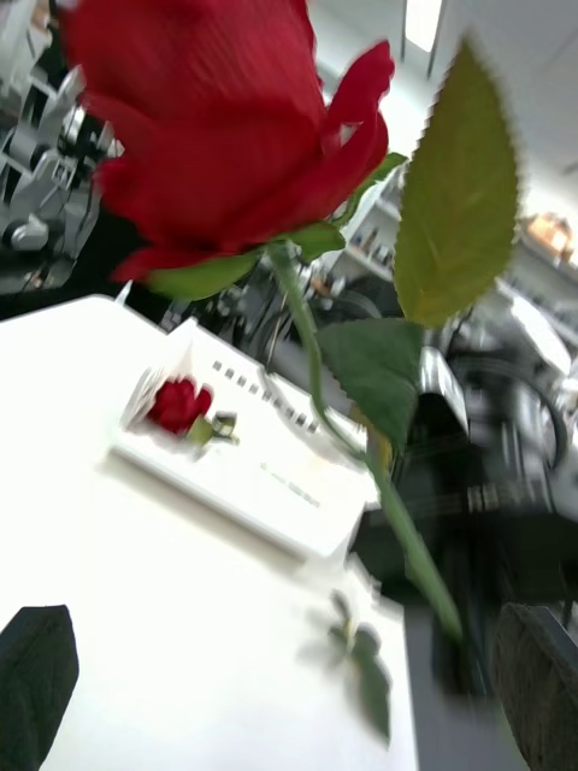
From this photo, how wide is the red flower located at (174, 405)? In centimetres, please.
Maybe 7.2 cm.
